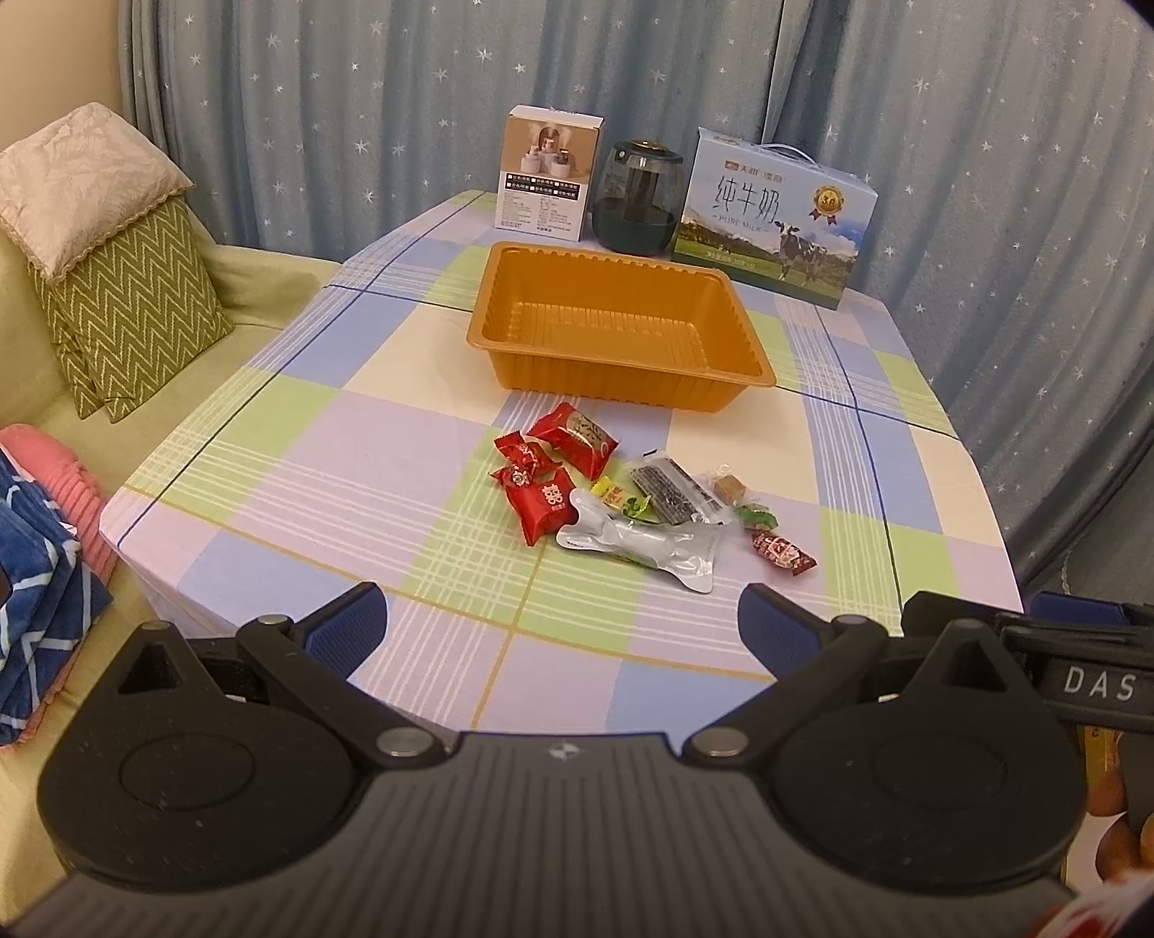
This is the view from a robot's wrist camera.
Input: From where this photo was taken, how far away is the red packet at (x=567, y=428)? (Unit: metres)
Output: Roughly 0.412 m.
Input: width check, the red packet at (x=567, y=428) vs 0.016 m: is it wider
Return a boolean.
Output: True
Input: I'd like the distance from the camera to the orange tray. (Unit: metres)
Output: Roughly 0.587 m.
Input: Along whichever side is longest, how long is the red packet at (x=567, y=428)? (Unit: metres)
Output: Roughly 0.062 m.
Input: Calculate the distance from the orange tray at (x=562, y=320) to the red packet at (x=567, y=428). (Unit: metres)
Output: Roughly 0.217 m.
